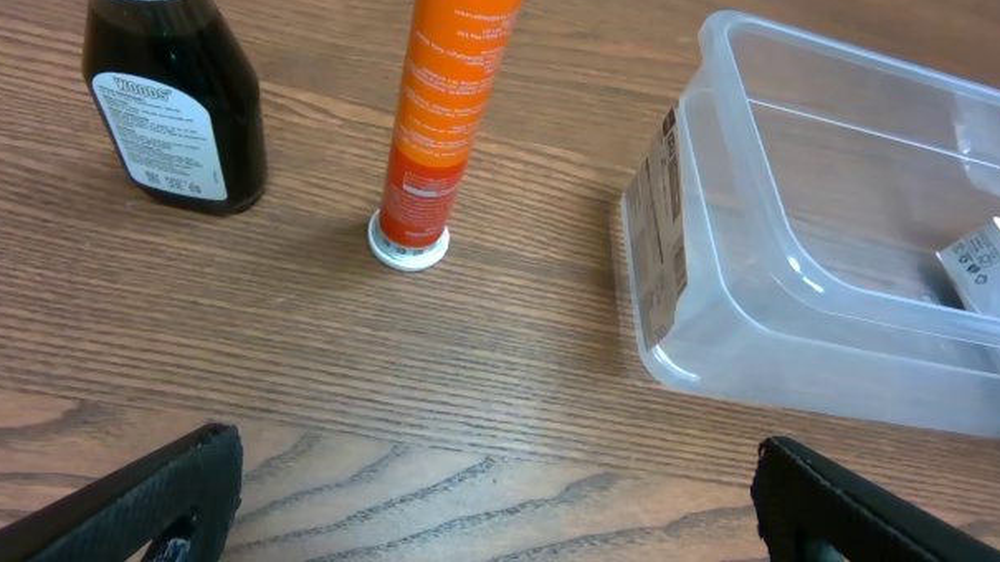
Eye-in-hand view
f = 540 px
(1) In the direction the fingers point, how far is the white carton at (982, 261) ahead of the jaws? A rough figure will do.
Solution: Estimated 19 centimetres.
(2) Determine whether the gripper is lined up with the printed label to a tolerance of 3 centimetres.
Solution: no
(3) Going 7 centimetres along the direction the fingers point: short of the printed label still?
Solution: yes
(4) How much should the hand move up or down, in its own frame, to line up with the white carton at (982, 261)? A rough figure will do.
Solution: You'd move 5 centimetres down.
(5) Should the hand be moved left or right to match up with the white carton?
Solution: I'm going with right.
